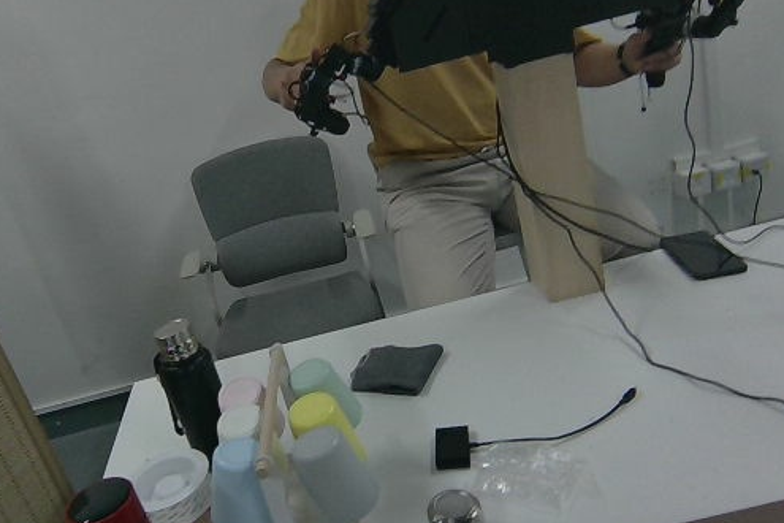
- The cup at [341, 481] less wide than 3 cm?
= No
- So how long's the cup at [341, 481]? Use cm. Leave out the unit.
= 10.5
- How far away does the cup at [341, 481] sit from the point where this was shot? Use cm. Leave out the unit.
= 76.3
